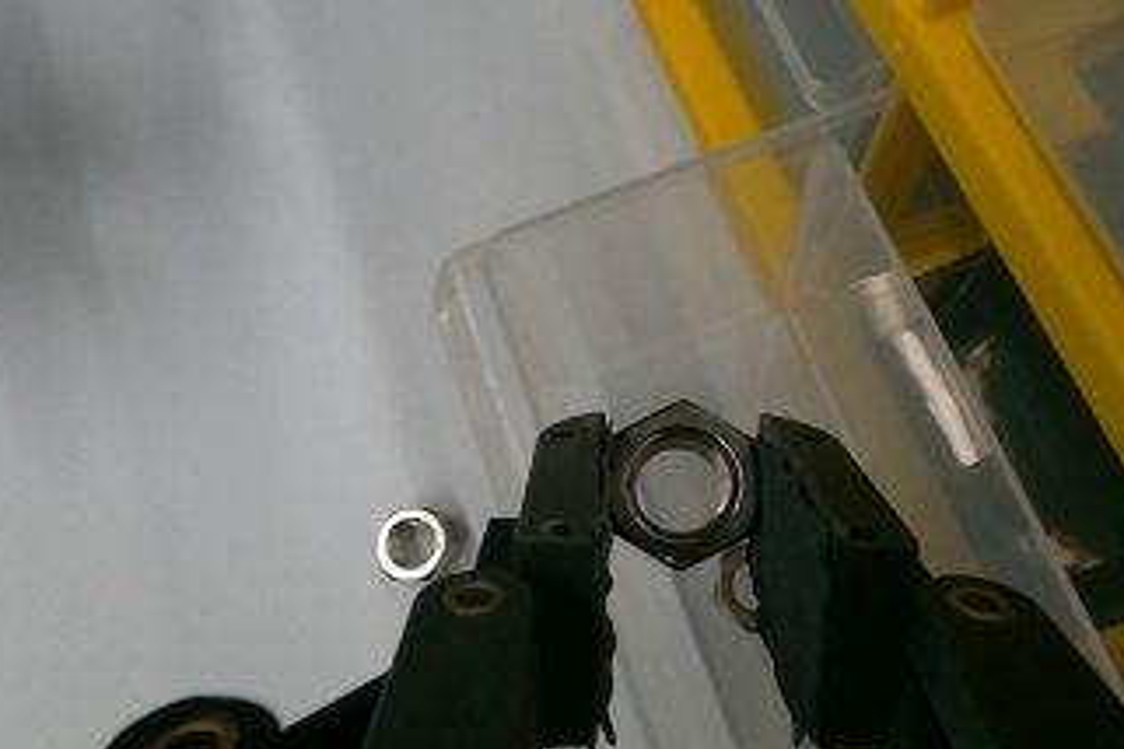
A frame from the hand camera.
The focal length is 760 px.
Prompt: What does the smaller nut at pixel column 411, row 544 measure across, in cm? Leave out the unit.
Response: 2.1

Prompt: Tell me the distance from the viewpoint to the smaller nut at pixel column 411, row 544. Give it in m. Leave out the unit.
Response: 0.229

